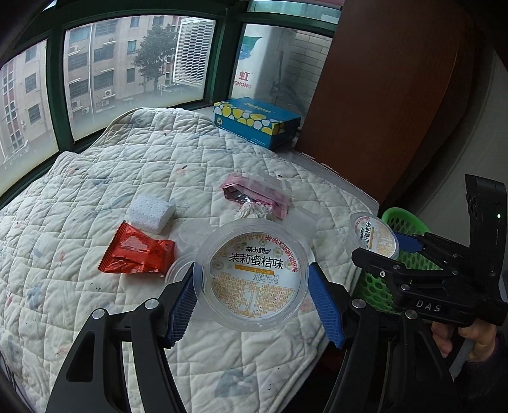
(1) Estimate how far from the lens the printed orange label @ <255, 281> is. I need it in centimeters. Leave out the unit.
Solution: 11.5
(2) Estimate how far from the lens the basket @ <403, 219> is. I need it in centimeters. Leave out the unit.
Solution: 37.2
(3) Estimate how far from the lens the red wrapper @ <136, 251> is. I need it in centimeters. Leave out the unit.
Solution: 21.6
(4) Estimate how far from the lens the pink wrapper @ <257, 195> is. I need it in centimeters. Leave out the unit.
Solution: 34.0
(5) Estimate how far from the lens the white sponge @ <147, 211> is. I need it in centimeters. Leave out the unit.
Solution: 26.6
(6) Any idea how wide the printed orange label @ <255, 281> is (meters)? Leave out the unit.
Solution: 0.054
